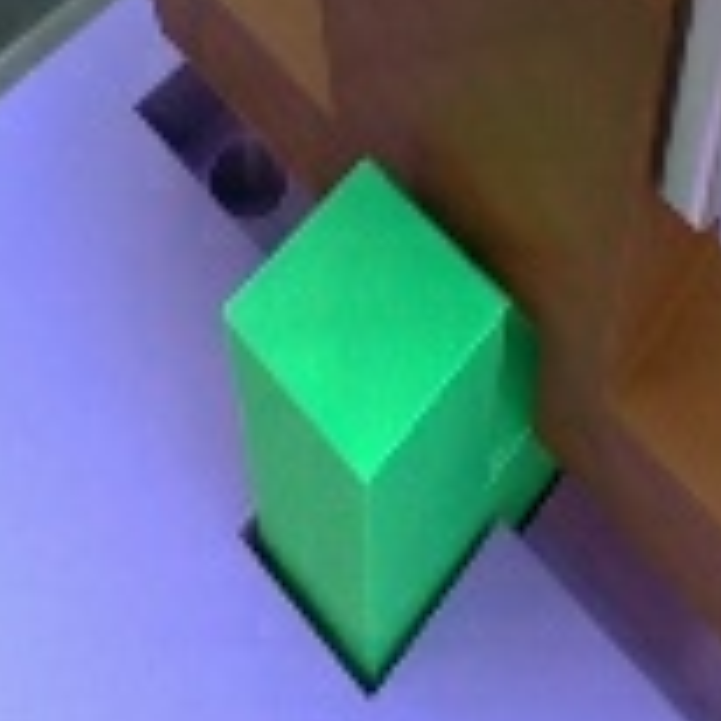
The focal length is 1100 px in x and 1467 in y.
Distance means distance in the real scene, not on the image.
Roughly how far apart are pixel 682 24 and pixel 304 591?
120mm

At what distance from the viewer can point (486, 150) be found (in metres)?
0.154

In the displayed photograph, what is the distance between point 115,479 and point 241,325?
0.203 ft

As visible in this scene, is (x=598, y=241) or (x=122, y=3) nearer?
(x=598, y=241)

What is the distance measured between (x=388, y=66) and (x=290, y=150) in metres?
0.058

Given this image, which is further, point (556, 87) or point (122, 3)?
point (122, 3)

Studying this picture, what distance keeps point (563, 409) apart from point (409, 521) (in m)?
0.031

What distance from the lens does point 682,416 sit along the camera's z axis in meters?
0.167

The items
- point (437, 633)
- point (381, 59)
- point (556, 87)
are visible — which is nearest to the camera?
point (556, 87)

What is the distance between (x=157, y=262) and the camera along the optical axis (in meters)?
0.230

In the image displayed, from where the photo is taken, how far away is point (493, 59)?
13.8 centimetres

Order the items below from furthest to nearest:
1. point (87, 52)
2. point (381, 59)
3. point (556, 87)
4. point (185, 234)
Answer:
point (87, 52) → point (185, 234) → point (381, 59) → point (556, 87)

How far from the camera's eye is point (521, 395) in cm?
18.7

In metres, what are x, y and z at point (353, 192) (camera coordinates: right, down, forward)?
(-0.001, -0.020, 0.170)

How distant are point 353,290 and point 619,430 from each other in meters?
0.046

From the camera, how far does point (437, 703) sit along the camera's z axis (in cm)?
19.3

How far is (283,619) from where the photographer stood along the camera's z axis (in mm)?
200

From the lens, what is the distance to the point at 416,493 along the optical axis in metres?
0.168

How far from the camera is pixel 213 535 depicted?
206 millimetres

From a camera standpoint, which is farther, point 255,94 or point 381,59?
point 255,94

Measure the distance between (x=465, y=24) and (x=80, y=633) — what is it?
0.110m

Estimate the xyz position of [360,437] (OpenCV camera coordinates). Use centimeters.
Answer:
(0.0, 0.8, 15.3)

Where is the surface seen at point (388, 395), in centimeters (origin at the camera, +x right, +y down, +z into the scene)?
(0.4, 0.3, 15.5)
